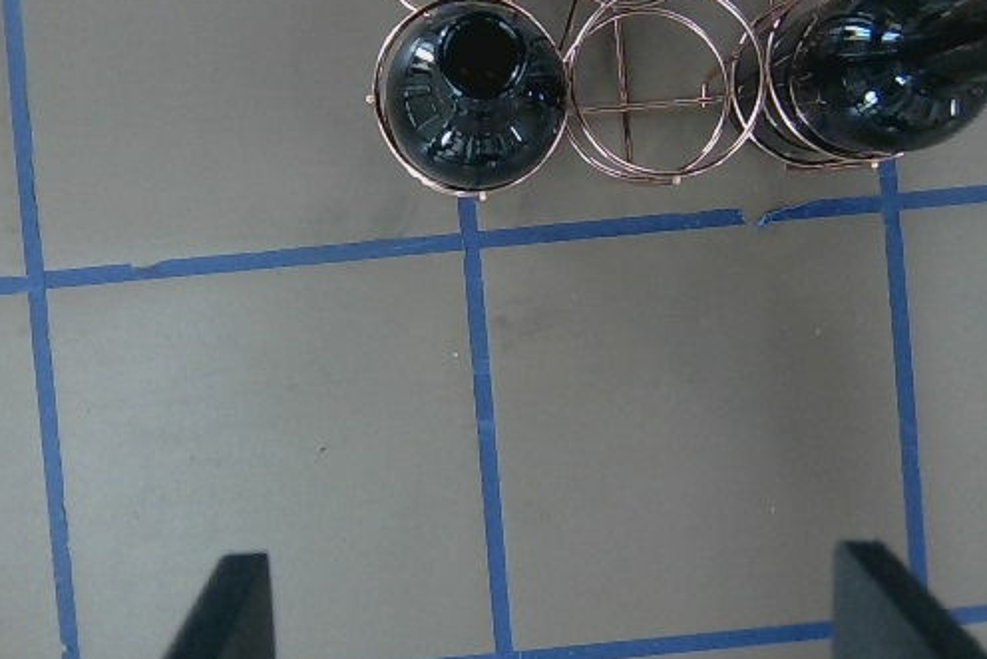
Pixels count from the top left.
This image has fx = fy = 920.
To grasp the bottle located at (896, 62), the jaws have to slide right.
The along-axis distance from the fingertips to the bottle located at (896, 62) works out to 189 mm.
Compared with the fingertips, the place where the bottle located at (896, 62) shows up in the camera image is higher.
